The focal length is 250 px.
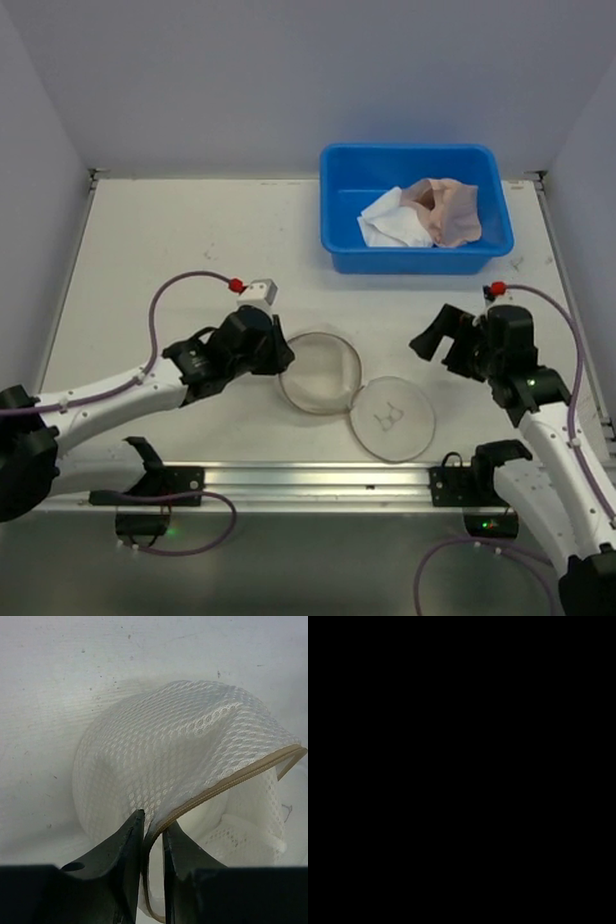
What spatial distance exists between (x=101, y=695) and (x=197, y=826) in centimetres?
15.2

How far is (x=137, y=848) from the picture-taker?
106 millimetres

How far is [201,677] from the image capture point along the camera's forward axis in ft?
0.84

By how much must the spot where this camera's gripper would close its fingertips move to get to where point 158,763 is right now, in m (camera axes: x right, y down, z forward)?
(0.001, -0.030, 0.017)

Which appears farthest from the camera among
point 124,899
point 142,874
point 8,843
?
point 8,843

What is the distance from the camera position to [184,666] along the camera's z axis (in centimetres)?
24.8

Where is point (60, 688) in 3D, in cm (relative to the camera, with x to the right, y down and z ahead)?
(-7.5, -6.6, 20.6)

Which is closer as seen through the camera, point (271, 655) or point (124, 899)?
point (124, 899)

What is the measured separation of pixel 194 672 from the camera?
253 mm

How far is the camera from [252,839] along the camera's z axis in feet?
0.69

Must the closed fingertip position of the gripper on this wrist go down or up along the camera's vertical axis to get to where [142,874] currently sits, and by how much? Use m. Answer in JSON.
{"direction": "down", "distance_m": 0.026}

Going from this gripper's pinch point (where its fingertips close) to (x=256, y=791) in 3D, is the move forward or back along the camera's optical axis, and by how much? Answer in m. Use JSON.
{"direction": "forward", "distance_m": 0.054}

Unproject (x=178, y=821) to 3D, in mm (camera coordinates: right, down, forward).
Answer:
(24, 51, 248)

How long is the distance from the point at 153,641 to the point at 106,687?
6.5 cm

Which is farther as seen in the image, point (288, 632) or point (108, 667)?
point (288, 632)

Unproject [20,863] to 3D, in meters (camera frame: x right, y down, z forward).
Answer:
(-0.105, 0.074, 0.202)

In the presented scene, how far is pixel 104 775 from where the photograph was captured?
180mm

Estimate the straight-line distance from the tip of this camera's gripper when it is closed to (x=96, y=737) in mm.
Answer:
87

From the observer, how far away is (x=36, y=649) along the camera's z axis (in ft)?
0.65

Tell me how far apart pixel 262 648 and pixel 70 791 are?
0.27m

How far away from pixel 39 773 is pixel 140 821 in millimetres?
116

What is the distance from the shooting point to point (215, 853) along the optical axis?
0.750 ft

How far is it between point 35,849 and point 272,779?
19.8 cm

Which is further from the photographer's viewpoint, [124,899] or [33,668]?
[33,668]

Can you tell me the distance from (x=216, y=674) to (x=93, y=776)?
171mm

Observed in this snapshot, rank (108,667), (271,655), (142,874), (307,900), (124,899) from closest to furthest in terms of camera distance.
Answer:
(307,900), (124,899), (142,874), (108,667), (271,655)

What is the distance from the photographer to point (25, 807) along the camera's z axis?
0.661 feet
